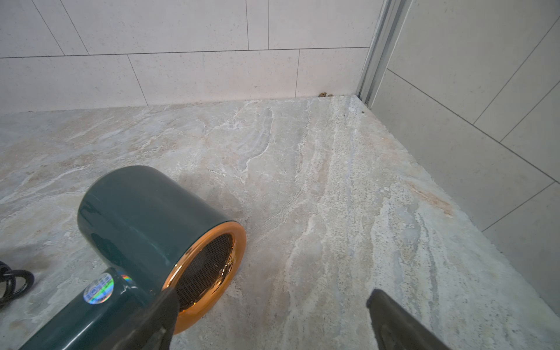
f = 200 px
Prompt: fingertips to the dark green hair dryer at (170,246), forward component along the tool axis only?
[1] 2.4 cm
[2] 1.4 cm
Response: [1]

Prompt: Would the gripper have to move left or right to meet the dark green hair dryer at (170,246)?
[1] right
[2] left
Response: [2]

